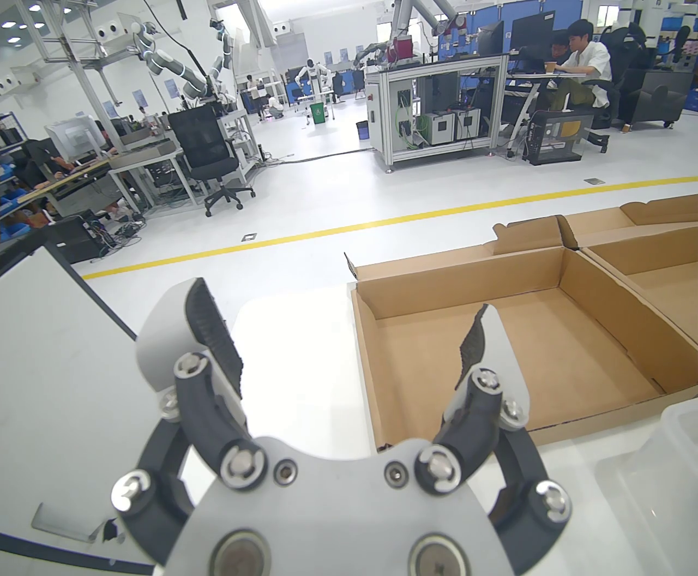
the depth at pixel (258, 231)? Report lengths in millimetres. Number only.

2390

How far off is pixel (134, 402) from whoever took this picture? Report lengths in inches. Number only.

19.0

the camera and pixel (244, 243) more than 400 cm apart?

No

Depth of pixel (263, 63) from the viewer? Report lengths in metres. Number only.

5.132

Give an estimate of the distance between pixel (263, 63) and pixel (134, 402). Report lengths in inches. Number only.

270.9

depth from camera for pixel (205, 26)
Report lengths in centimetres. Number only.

374.6

